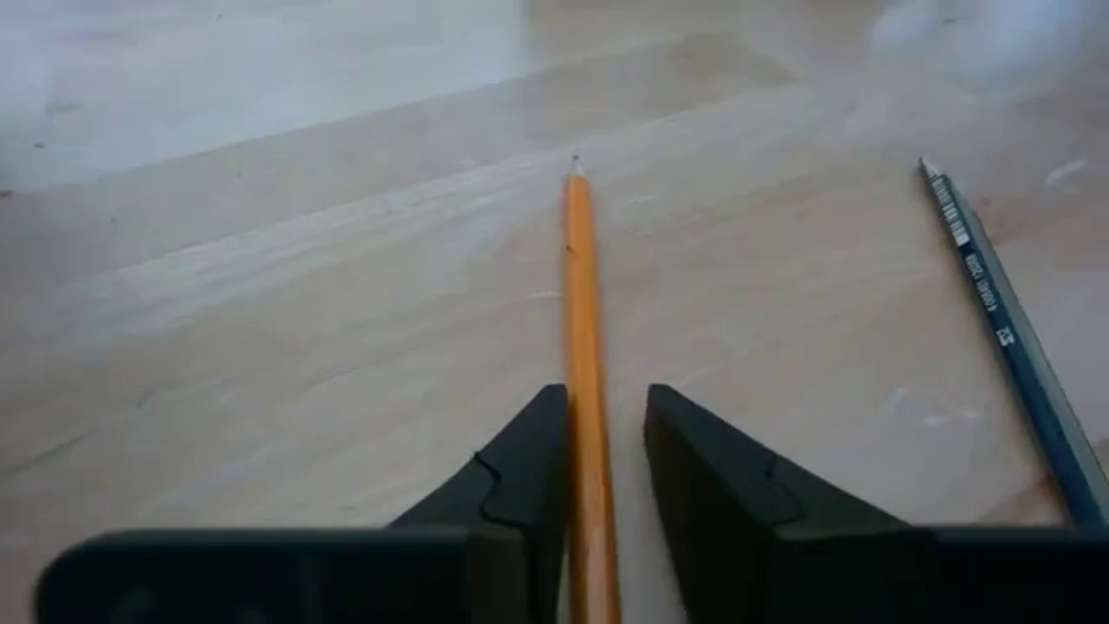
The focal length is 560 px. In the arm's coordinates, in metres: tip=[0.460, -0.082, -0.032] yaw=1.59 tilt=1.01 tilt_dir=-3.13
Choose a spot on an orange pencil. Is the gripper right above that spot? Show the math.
Orange pencil: pixel (595, 555)
Where the gripper would land: (610, 415)
Gap right in the image ≈ -0.005 m
Gap up in the image ≈ -0.029 m
Image right, in the arm's axes = (cos(yaw), sin(yaw)) = (cos(1.59), sin(1.59)) = (-0.019, 1.000)
Image up, in the arm's axes = (-sin(yaw), cos(yaw)) = (-1.000, -0.019)
Move = gap right × image right + gap up × image up = -0.005 × (-0.019, 1.000) + (-0.029) × (-1.000, -0.019) = (0.029, -0.004) m
Target = tip + move = (0.460, -0.082) + (0.029, -0.004) = (0.489, -0.086) m
Length of the move = √(0.029² + (-0.004)²) = 0.029 m
Lined up (within 0.02 m)? 0.029 ≥ 0.02, so no
